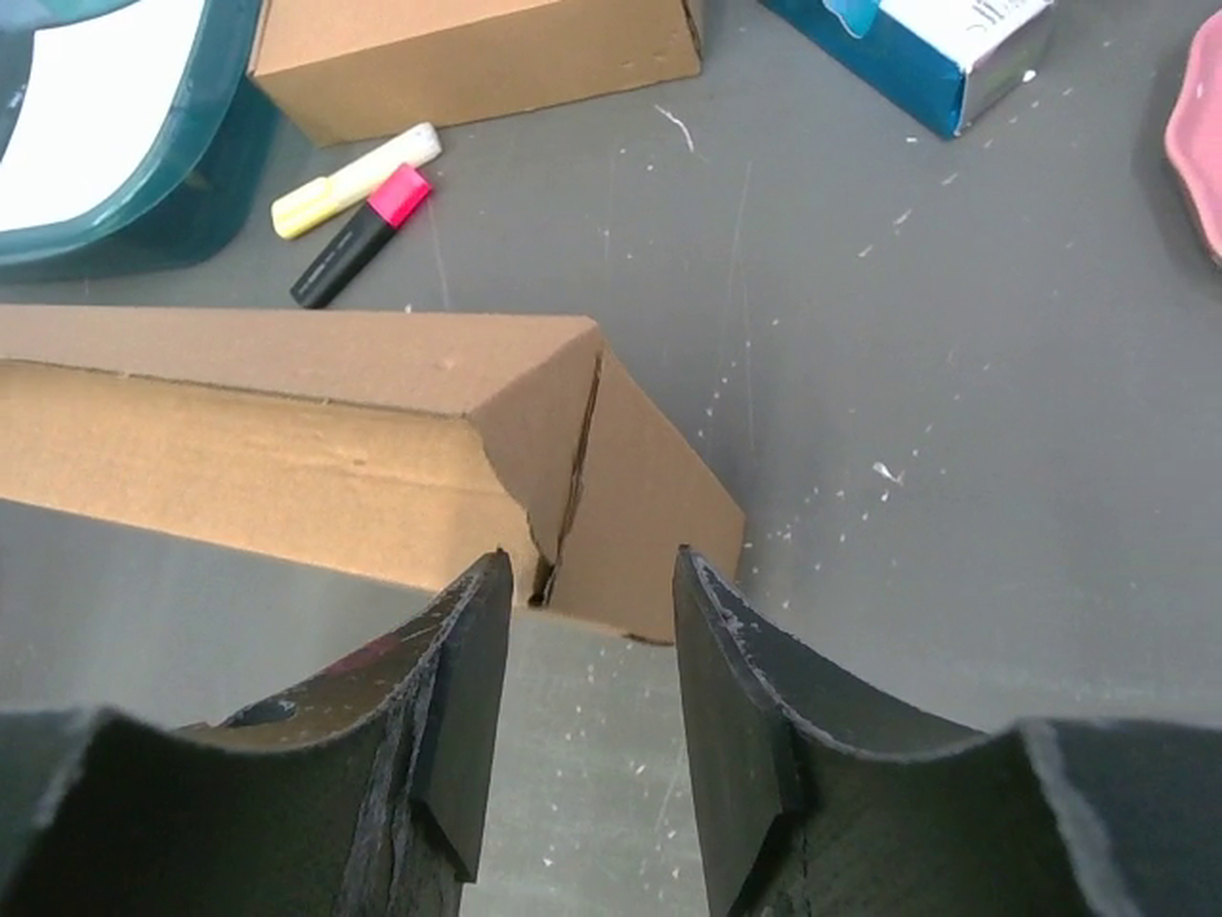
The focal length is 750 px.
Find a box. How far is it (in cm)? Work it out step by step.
Location: (367, 67)
Opposite edges: (251, 71), (697, 71)
Apparent size = 697 - 251 = 446 px
Real size ≈ 26.2 cm
Depth = focal length * real size / apparent size = 750 * 26.2 / 446 = 44.1 cm
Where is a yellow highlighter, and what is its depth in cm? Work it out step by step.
Location: (329, 195)
Opposite edges: (274, 225), (436, 135)
Apparent size = sqrt((436 - 274)^2 + (225 - 135)^2) = 185 px
Real size ≈ 11.8 cm
Depth = focal length * real size / apparent size = 750 * 11.8 / 185 = 47.8 cm
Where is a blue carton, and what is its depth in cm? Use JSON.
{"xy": [944, 58], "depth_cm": 31.7}
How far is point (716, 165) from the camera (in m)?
0.385
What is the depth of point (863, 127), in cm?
36.3
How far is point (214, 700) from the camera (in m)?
0.399
